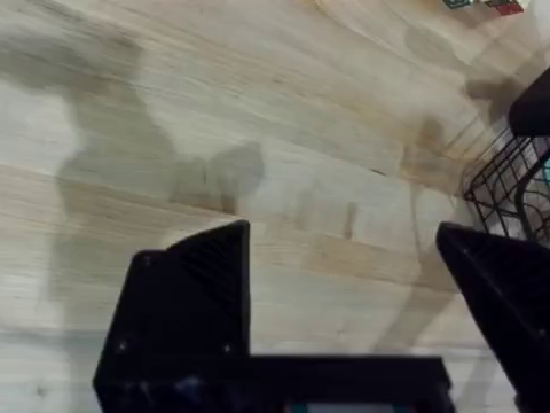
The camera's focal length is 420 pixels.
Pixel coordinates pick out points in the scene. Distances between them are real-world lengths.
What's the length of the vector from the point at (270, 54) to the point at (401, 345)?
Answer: 17.4 inches
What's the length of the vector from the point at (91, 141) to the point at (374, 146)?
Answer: 12.8 inches
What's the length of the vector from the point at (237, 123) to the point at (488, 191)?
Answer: 16.5 inches
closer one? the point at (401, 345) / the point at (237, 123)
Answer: The point at (237, 123)
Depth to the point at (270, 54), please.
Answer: 16.9 inches
